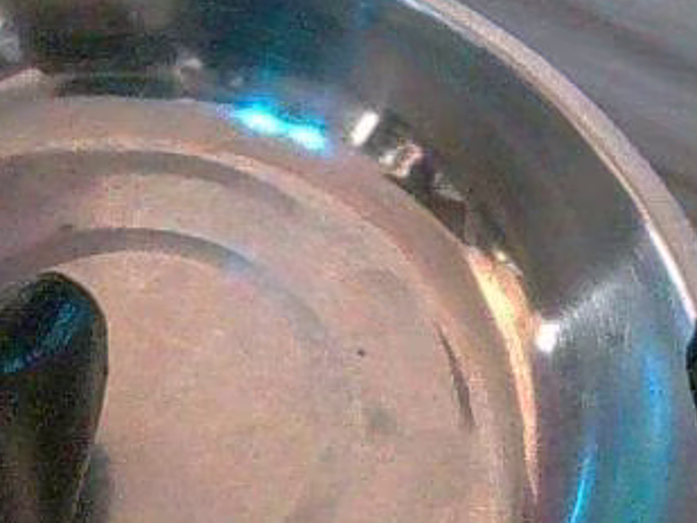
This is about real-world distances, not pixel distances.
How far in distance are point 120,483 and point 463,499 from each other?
4.5 cm

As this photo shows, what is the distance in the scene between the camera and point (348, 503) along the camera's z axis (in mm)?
120

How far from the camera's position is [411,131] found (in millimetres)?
155

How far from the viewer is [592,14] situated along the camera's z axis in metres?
0.18

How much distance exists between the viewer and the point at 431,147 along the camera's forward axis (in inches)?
6.03

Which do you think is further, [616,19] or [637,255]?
[616,19]

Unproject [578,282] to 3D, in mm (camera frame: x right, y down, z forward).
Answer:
(34, 3, 135)

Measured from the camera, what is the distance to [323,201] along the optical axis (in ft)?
0.50

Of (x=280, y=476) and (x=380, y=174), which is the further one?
(x=380, y=174)

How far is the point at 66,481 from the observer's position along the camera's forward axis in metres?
0.09

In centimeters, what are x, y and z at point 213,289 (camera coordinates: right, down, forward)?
(-2.1, 0.4, 13.8)

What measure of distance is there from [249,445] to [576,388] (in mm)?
46

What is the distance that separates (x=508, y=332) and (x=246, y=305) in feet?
0.13

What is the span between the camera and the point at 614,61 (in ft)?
0.56

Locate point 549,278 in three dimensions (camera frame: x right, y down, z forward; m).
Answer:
(0.030, 0.003, 0.140)

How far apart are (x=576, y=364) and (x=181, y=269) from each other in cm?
6.0

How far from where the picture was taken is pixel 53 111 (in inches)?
5.96

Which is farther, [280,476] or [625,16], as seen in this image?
[625,16]

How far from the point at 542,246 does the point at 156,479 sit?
2.64 inches

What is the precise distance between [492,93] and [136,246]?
0.202 feet

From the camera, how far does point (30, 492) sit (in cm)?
7.7
